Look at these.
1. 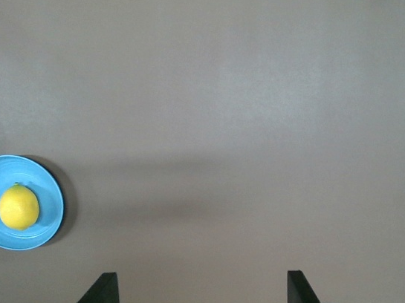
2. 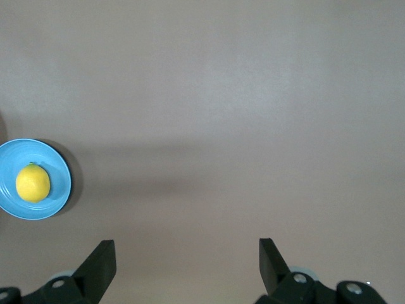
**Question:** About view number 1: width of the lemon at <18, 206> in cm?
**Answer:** 7.8 centimeters

